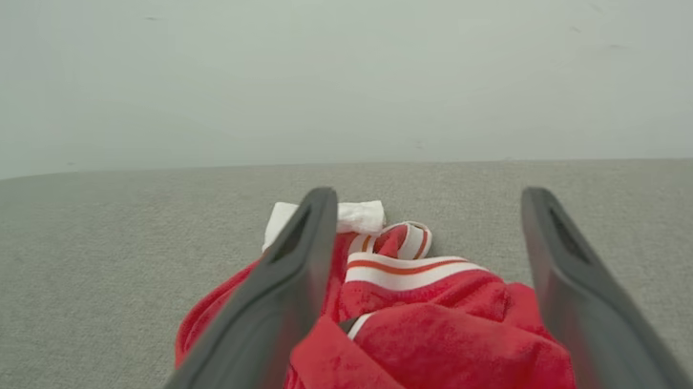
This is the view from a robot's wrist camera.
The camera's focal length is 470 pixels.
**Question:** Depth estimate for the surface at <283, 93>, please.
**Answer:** 71.4 cm

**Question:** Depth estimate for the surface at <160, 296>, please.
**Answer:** 34.8 cm

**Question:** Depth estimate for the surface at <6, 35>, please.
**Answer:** 81.7 cm

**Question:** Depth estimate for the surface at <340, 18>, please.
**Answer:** 63.2 cm

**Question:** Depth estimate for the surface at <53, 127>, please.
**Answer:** 88.2 cm

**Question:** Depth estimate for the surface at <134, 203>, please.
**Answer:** 50.8 cm

